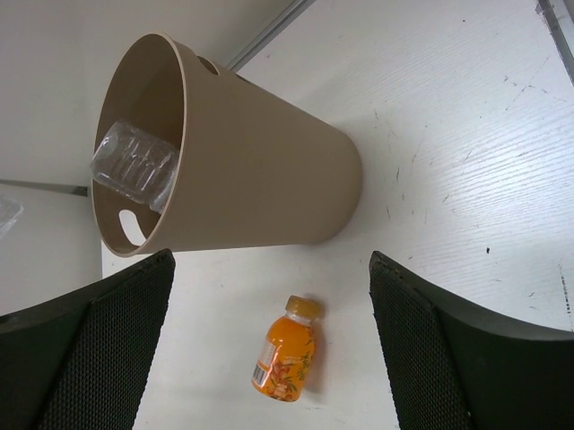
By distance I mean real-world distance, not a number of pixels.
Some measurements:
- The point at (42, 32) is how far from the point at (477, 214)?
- Roughly 65.2 cm.
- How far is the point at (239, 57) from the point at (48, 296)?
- Roughly 84.6 cm.
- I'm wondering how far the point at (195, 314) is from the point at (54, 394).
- Roughly 61.5 cm.
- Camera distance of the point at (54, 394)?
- Roughly 7.3 cm.
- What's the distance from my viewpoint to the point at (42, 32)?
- Roughly 53.0 cm.
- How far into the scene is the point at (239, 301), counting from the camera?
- Roughly 57.2 cm.
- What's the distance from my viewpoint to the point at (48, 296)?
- Roughly 97.2 cm.
